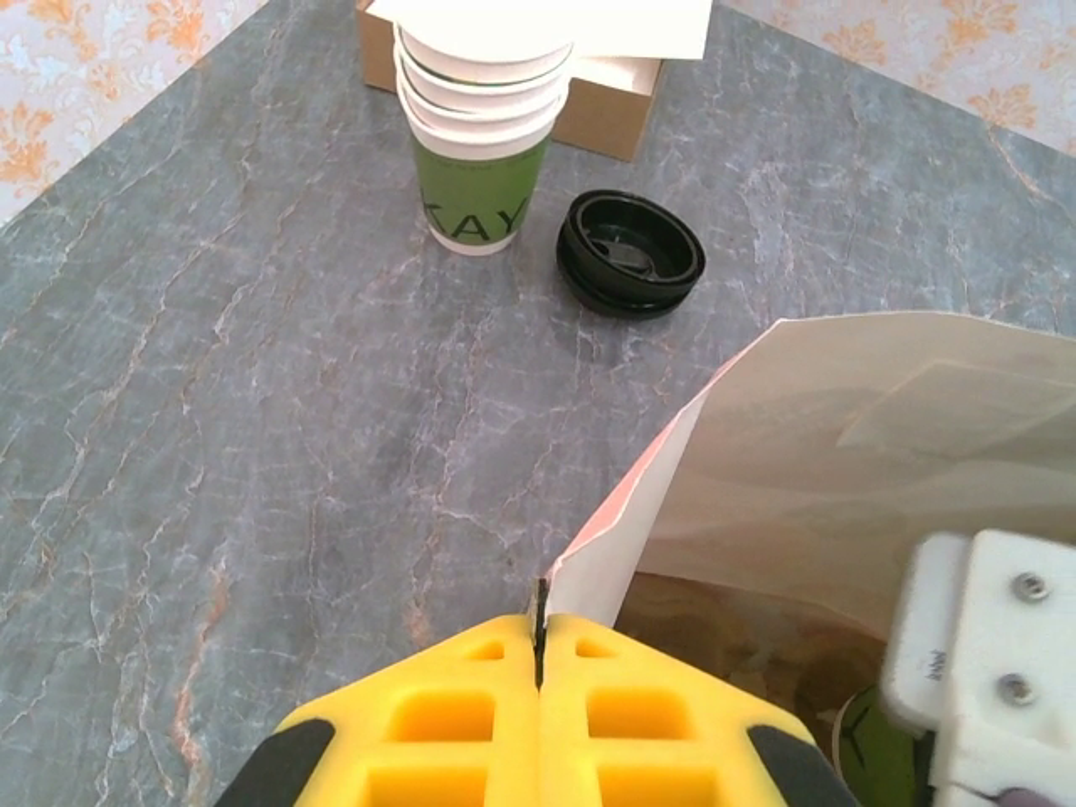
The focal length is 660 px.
Query: For the cardboard box at pixel (602, 118) to reach the black lid, which vertical direction in the image does it need to move?
Result: down
Query: Based on the image, is the black lid more than 5 in across? Write 1 for yes and 0 for no.
Result: 0
